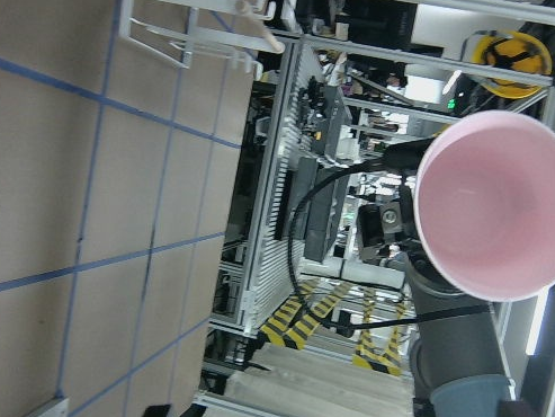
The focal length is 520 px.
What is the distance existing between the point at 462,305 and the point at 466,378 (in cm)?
5.8

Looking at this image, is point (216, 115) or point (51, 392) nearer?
point (51, 392)

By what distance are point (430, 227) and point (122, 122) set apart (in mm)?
407

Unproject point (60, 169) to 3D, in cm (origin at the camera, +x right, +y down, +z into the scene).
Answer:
(-22.6, -4.0, 55.0)

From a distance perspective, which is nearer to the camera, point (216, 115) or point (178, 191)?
point (178, 191)

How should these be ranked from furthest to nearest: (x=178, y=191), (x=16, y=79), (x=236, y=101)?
(x=236, y=101) → (x=178, y=191) → (x=16, y=79)

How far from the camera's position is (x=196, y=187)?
863 millimetres

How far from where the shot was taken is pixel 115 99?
61.2cm

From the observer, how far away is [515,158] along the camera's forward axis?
375mm

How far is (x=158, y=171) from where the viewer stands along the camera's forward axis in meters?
0.735

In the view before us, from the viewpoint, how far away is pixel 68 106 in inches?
21.33

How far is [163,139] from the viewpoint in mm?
732

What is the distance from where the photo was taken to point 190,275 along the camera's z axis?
0.908m

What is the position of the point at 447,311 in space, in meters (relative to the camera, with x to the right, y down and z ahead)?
(0.143, 0.087, 0.432)

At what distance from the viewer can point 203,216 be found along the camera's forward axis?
2.976 ft

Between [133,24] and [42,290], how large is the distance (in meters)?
0.316

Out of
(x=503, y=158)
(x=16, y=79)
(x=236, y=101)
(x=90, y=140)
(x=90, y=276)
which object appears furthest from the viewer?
(x=236, y=101)

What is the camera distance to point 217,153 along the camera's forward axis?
2.978 ft

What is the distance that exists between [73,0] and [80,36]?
35 millimetres

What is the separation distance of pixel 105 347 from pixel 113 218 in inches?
7.22

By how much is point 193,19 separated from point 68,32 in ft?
0.793

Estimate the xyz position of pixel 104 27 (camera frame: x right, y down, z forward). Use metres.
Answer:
(-0.185, -0.193, 0.568)

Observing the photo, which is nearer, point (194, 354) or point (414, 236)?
point (414, 236)
